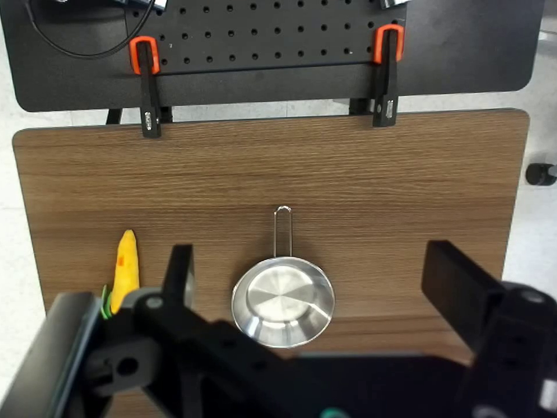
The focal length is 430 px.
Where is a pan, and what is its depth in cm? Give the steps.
Position in the image: (282, 299)
Opposite edges: (255, 264), (334, 306)
Span in the image = √((334 - 255)² + (306 - 264)²) = 89 px
Real span ≈ 12.1 cm
Depth = focal length × real span / span in the image = 430 × 12.1 / 89 = 58.5 cm
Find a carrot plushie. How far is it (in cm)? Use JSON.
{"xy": [126, 270], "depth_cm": 52.0}
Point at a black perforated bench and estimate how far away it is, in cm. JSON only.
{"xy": [260, 35], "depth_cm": 45.5}
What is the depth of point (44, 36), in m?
0.464
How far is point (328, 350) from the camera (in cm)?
61.5
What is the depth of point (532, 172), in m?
1.237
